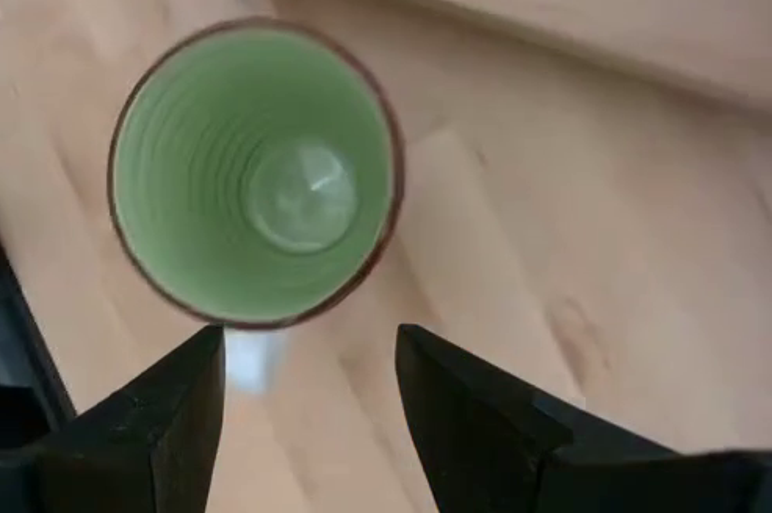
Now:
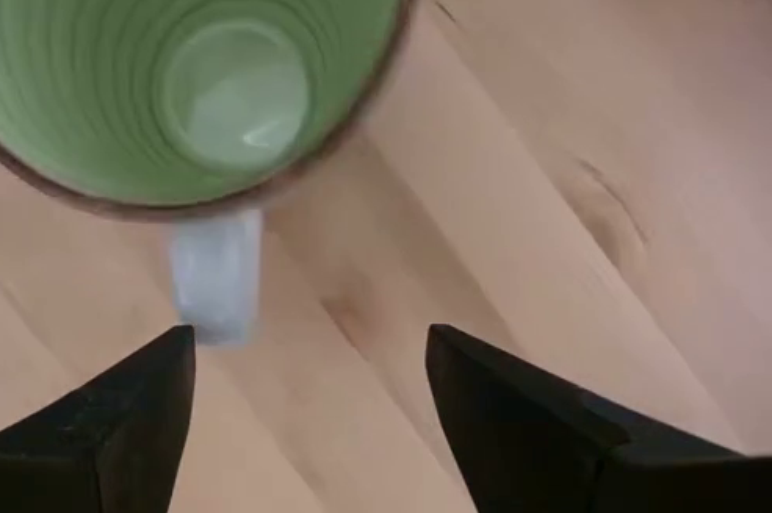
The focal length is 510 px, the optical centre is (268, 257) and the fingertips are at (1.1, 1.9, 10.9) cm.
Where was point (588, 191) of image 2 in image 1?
[568, 320]
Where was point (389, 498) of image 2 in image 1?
[360, 510]
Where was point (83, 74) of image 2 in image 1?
[199, 195]
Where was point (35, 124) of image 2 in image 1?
[154, 227]
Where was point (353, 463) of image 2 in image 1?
[338, 480]
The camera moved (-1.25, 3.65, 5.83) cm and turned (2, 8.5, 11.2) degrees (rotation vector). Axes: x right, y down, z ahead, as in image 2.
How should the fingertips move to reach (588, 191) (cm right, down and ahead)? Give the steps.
Same point in image 1: (568, 320)
Lens distortion: small
Without the rotation = (568, 320) rotated by (-2, -8.5, -11.2) degrees = (482, 284)
Parallax in x = 482 - 588 = -106 px
Pixels from centre = 482 - 268 = 214 px
Depth = (focal length * move right - pixels from centre * move ahead) / parallax = (510 * (-1.25) - 214 * 5.83) / (-106) = (-637.5 - 1247.62) / (-106) = -1885.12 / (-106) = 17.8 cm
Right of the camera = (x - centre x) * depth / focal length = (588 - 268) * 17.8 / 510 = 11.2 cm
Down from the camera = (y - centre y) * depth / focal length = (191 - 257) * 17.8 / 510 = -2.3 cm
From the fingertips = (right, down, depth) - fingertips = (11.2, -2.3, 17.8) - (1.1, 1.9, 10.9) = (10.1, -4.2, 6.9) cm
Is that point where the fingertips would close? no
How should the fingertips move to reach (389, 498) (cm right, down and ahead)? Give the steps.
Same point in image 1: (360, 510)
Lens distortion: small
Without the rotation = (360, 510) rotated by (-2, -8.5, -11.2) degrees = (333, 511)
Parallax in x = 333 - 389 = -56 px
Pixels from centre = 333 - 268 = 65 px
Depth = (focal length * move right - pixels from centre * move ahead) / parallax = (510 * (-1.25) - 65 * 5.83) / (-56) = (-637.5 - 378.95) / (-56) = -1016.45 / (-56) = 18.2 cm
Right of the camera = (x - centre x) * depth / focal length = (389 - 268) * 18.2 / 510 = 4.3 cm
Down from the camera = (y - centre y) * depth / focal length = (498 - 257) * 18.2 / 510 = 8.6 cm
From the fingertips = (right, down, depth) - fingertips = (4.3, 8.6, 18.2) - (1.1, 1.9, 10.9) = (3.2, 6.7, 7.3) cm
Is that point where the fingertips would close? no
